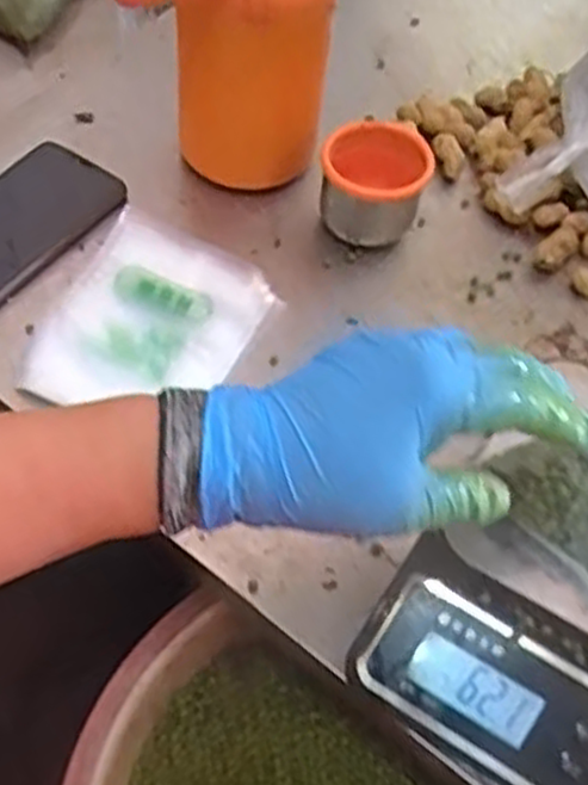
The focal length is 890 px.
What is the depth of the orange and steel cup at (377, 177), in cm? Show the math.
Opposite edges: (374, 120), (374, 249)
Physical size ≈ 8.4 cm
Apparent size = 249 - 120 = 129 px
Depth = focal length · physical size / apparent size = 890 · 8.4 / 129 = 58.0 cm
